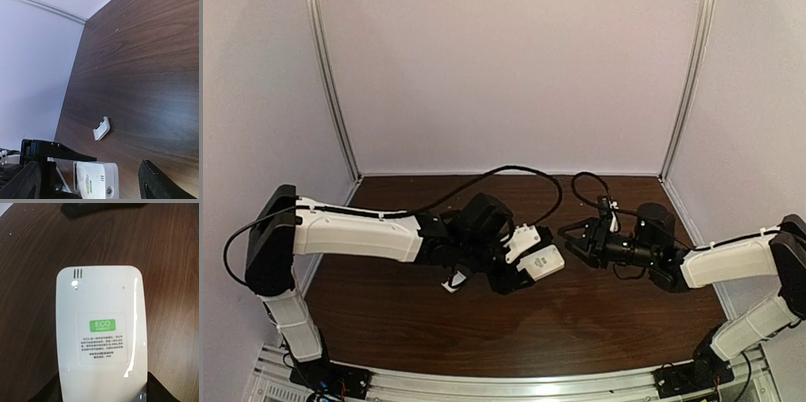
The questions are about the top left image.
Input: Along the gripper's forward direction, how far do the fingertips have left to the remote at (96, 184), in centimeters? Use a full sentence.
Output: Measured along the approach axis, the fingertips are short of the remote at (96, 184) by 2.7 centimeters.
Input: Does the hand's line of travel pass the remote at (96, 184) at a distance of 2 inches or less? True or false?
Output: false
